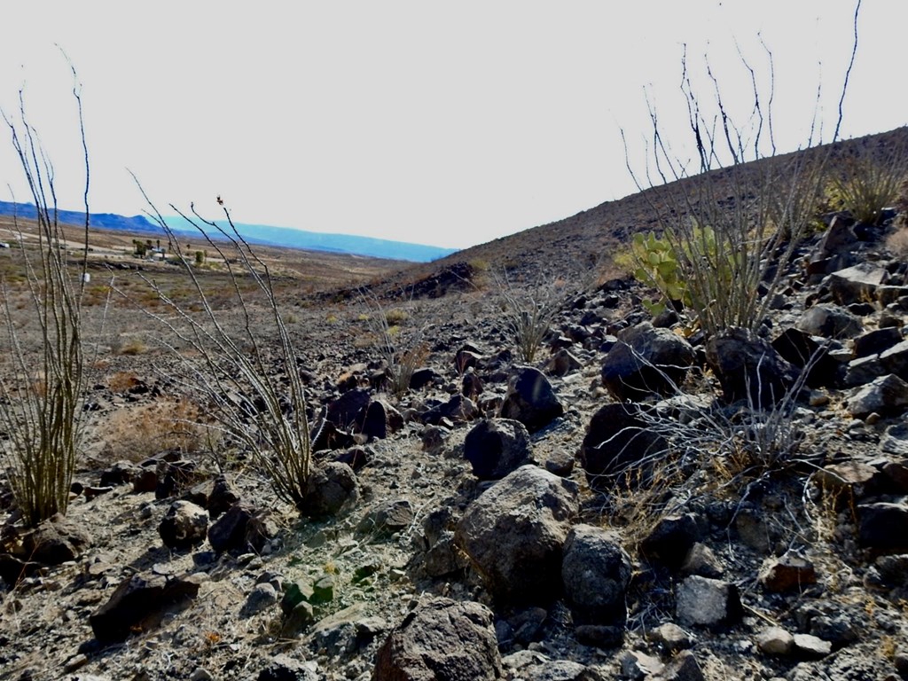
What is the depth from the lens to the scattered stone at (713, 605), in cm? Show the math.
Edge pixels: (675, 602), (741, 602)
Actual span across the view ~ 16.5 cm
Span in pixels = 741 - 675 = 66 px
Focal length ~ 620 px
Distance from the camera = focal length * actual span / span in pixels = 620 * 16.5 / 66 = 155.0 cm
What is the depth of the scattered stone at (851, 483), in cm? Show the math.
Edge pixels: (814, 480), (880, 472)
Actual span across the view ~ 18.4 cm
Span in pixels = sqrt((880 - 814)**2 + (480 - 472)**2) = 66 px
Distance from the camera = focal length * actual span / span in pixels = 620 * 18.4 / 66 = 172.8 cm
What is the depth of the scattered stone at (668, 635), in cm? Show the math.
Edge pixels: (649, 639), (693, 639)
Actual span across the view ~ 10.4 cm
Span in pixels = 693 - 649 = 44 px
Distance from the camera = focal length * actual span / span in pixels = 620 * 10.4 / 44 = 146.5 cm
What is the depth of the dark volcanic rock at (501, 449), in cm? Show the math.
Edge pixels: (463, 449), (531, 449)
Actual span across the view ~ 28.9 cm
Span in pixels = 531 - 463 = 68 px
Distance from the camera = focal length * actual span / span in pixels = 620 * 28.9 / 68 = 263.5 cm
